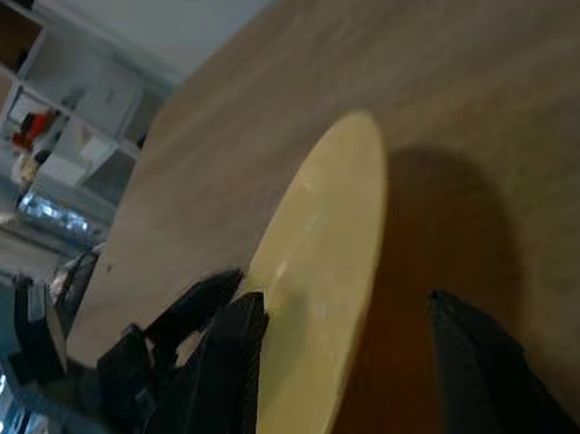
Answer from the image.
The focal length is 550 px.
So how much further back is the surface at column 503, row 73 than the surface at column 466, row 258, then? Report lengths in cm. Just the number.
3.2
From this vantage point, how far off is the surface at column 478, row 175? Report lengths in cm. Just the number.
20.9
Okay, the surface at column 193, row 190 versus the surface at column 392, row 6: which one's closer to the camera?
surface at column 392, row 6
depth of the surface at column 269, row 97
Report lengths in cm. Just the number.
46.2
What's the 3D distance the surface at column 501, row 277 to the surface at column 269, row 97? Report lengths in cm. Just the number.
32.0
How far into the scene is the surface at column 501, row 277, counting from the camera? Report lengths in cm. Just the number.
17.7
